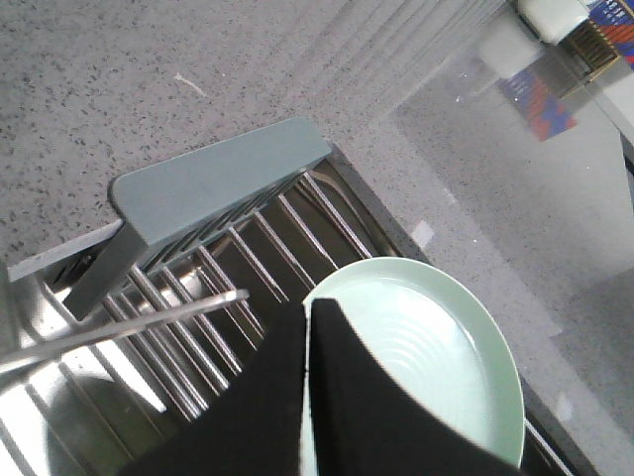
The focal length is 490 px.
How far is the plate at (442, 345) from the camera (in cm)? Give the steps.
True size ≈ 16.2 cm
Edge pixels: (341, 268), (523, 407)
Size in pixels = √((523 − 341)² + (407 − 268)²) = 229 px
Depth = focal length × true size ÷ size in pixels = 490 × 16.2 ÷ 229 = 34.7 cm
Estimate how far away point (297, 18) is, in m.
0.471
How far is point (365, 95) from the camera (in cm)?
47.6
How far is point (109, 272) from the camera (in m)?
0.239
